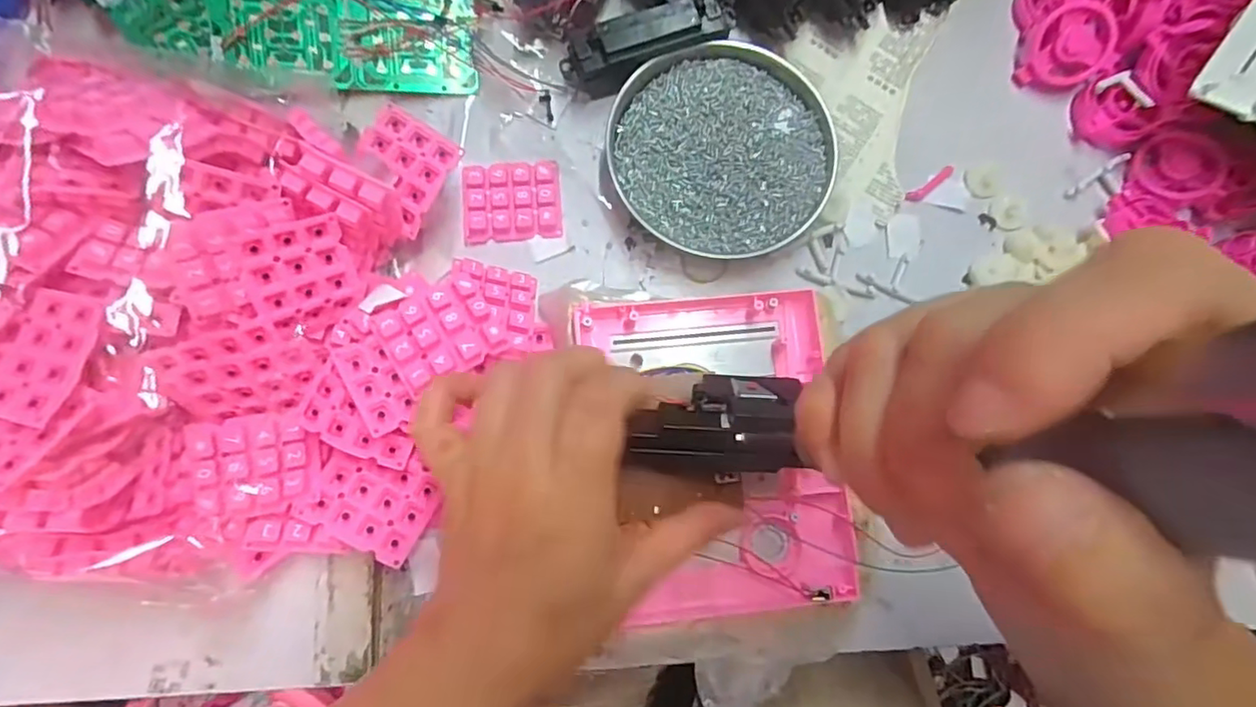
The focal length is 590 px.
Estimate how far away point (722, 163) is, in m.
0.356
